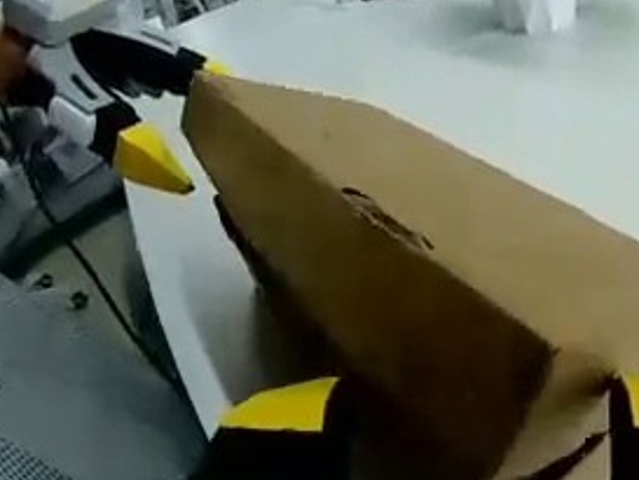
Which sits in front relative to the camera, the point at (214, 371) or the point at (90, 29)? -> the point at (90, 29)
What's the depth to the point at (204, 83)? -> 0.244 m
Which is nearest the camera out of the point at (120, 256) and the point at (628, 151)? -> the point at (628, 151)
Can you measure the point at (204, 83) to the point at (619, 429)? -> 0.234 m
